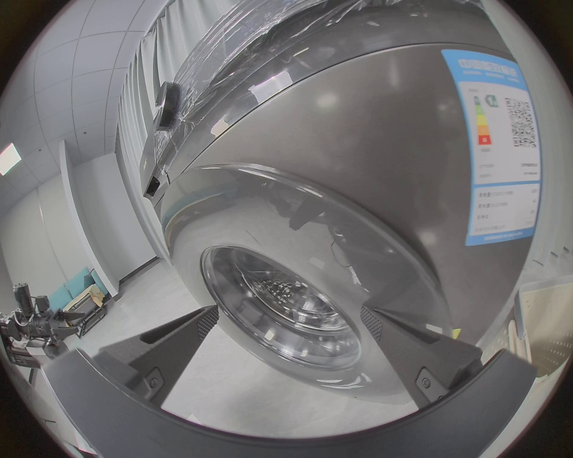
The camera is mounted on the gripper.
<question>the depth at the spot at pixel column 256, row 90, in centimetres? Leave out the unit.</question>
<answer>7.9</answer>
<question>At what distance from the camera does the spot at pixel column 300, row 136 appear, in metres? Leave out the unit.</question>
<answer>0.085</answer>
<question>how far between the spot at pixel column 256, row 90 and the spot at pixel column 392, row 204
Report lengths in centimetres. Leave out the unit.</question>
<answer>11.1</answer>
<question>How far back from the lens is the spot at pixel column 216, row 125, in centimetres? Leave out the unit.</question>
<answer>10.5</answer>
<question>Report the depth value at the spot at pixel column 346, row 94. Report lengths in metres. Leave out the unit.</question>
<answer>0.063</answer>
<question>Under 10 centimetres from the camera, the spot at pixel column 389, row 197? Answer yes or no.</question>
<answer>yes</answer>
